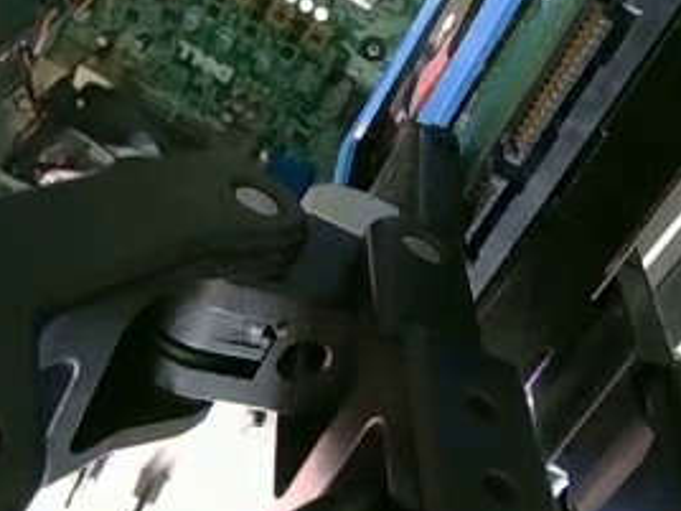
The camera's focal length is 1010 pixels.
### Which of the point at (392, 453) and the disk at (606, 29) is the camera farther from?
disk at (606, 29)

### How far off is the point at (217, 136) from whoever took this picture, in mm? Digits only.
481

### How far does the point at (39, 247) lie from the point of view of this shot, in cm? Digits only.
9.2

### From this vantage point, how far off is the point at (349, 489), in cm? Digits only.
8.7

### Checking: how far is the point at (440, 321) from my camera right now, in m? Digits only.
0.103

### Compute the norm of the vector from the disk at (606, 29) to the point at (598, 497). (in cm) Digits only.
5.9

